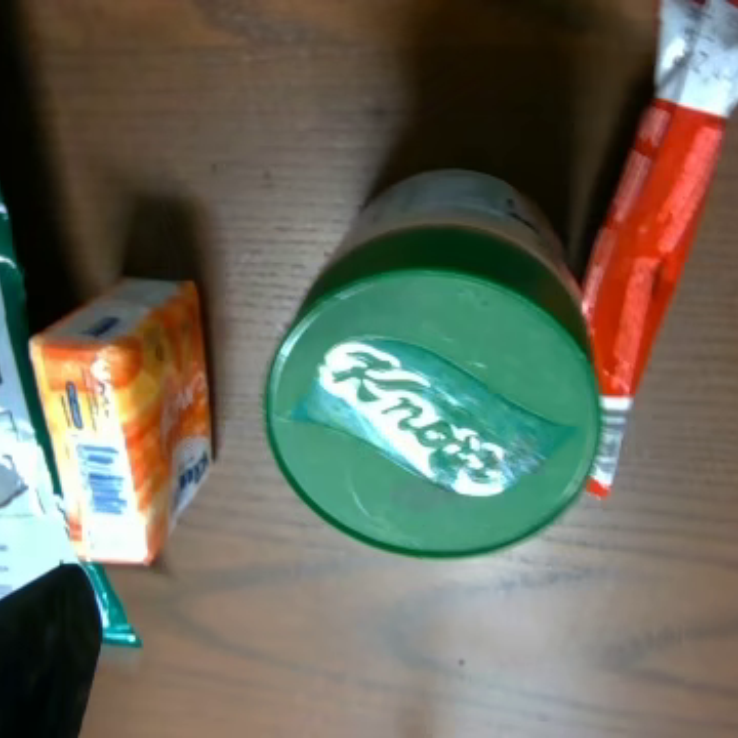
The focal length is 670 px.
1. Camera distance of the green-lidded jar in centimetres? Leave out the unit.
12.4
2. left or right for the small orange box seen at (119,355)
left
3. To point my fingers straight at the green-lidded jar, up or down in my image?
up
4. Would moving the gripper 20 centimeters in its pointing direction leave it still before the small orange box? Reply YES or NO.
NO
